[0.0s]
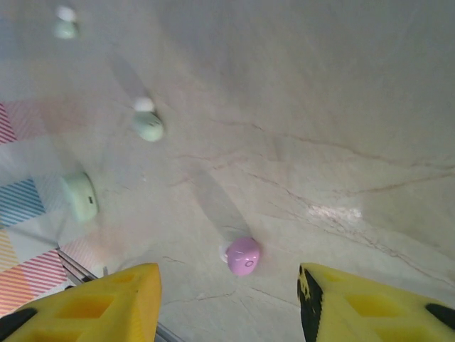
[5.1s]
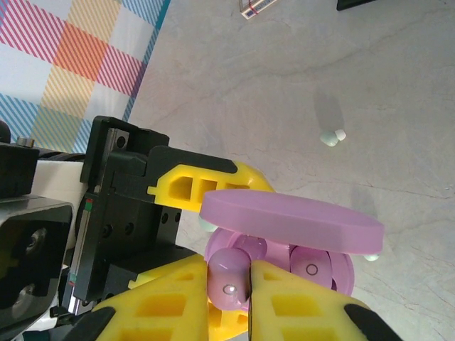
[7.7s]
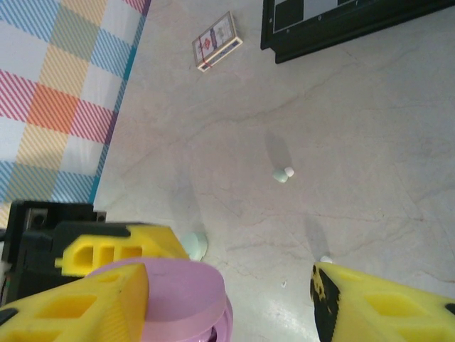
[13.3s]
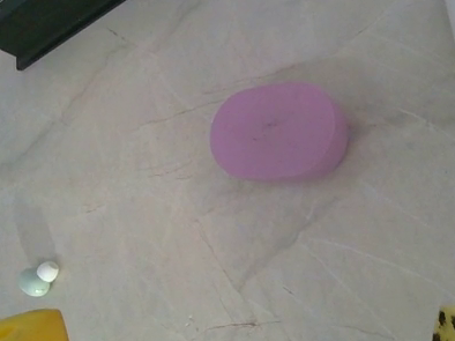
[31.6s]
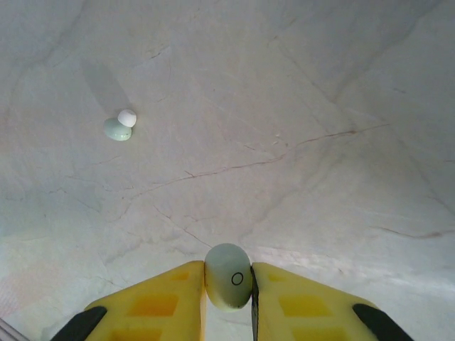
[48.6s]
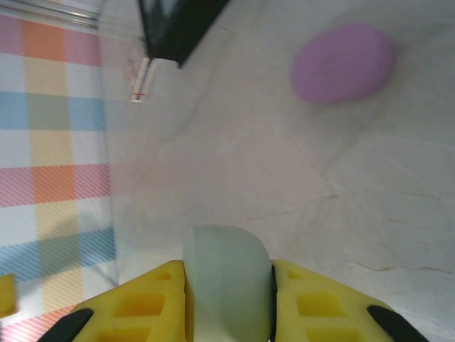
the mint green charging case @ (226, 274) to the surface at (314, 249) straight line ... 6.1 inches
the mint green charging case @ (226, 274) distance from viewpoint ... 3.0 inches
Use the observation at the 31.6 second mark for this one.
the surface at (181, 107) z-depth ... 6.8 inches
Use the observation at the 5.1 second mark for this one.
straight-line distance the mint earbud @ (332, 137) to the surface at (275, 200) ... 9.4 inches
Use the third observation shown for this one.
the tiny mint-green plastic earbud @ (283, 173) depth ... 13.5 inches
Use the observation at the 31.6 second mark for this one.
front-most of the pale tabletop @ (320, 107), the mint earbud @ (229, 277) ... the mint earbud
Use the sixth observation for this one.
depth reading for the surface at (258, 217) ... 10.3 inches
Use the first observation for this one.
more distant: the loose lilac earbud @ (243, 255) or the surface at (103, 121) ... the surface at (103, 121)
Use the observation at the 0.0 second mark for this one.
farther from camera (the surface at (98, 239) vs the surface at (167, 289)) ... the surface at (98, 239)
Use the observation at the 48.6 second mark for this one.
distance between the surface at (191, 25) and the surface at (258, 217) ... 8.4 inches
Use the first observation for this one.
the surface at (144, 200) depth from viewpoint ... 8.9 inches
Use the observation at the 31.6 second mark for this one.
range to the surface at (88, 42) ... 8.2 inches
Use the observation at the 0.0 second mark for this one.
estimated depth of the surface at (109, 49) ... 7.5 inches
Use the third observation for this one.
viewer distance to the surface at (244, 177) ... 15.6 inches
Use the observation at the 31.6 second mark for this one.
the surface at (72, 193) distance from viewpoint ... 10.2 inches
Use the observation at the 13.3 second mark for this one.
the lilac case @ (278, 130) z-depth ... 7.2 inches
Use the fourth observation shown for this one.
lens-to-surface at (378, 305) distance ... 7.0 inches
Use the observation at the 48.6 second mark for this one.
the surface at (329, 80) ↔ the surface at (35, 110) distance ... 28.6 inches
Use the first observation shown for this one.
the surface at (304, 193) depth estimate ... 4.5 inches
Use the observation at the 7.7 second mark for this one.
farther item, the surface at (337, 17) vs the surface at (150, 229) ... the surface at (337, 17)
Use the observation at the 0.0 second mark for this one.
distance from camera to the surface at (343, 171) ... 3.9 inches
